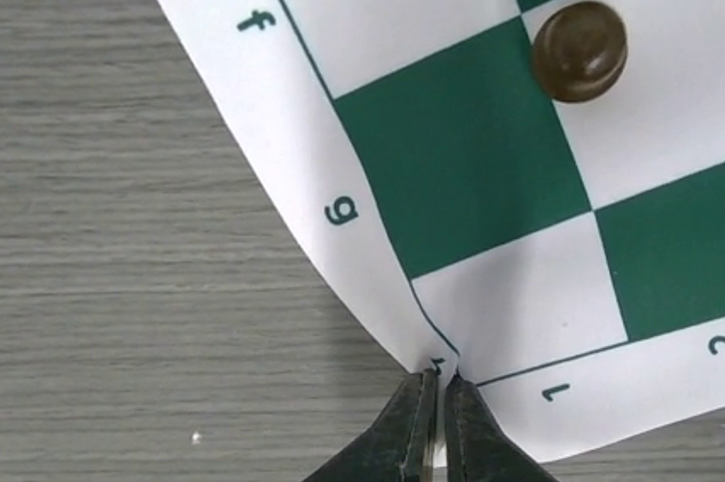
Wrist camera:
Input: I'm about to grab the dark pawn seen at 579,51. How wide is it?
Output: 1.6 centimeters
